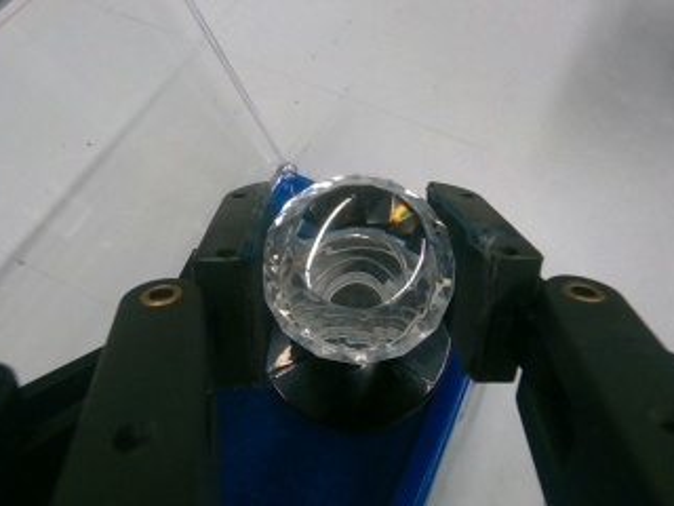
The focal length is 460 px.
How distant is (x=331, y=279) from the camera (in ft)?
0.327

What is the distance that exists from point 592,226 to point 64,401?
175 mm

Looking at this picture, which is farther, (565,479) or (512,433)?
(512,433)

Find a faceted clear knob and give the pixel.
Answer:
(359, 277)

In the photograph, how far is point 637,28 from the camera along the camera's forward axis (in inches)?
8.53

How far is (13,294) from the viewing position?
0.154 metres

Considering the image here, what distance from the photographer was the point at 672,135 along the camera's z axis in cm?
19.1

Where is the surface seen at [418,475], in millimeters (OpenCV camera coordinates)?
(21, 59, 121)

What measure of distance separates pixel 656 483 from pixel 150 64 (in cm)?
21.8

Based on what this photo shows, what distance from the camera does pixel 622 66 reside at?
0.206 m

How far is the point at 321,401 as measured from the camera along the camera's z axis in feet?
0.341

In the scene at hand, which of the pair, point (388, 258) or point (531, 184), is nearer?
point (388, 258)

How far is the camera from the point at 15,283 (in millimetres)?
155

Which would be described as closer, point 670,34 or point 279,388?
point 279,388

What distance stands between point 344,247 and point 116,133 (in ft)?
0.430

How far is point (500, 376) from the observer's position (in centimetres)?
9.0

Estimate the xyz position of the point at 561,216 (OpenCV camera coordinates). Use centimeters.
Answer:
(8.4, -1.4, 17.3)
